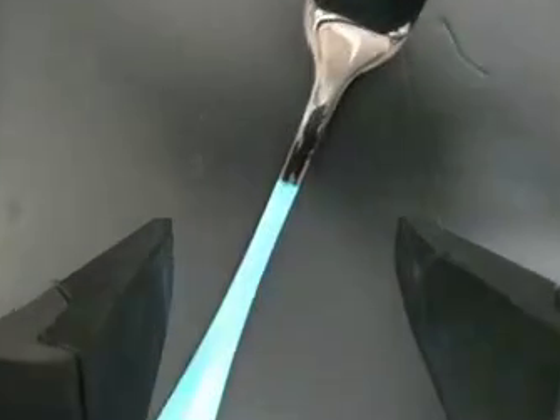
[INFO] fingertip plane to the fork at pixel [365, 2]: 1.4 in.
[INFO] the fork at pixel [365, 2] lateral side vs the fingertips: Right.
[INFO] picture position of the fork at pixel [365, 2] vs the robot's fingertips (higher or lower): Higher.
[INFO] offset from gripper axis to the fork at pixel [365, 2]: Right: 0.8 in / up: 1.7 in.
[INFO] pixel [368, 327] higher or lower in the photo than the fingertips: Lower.
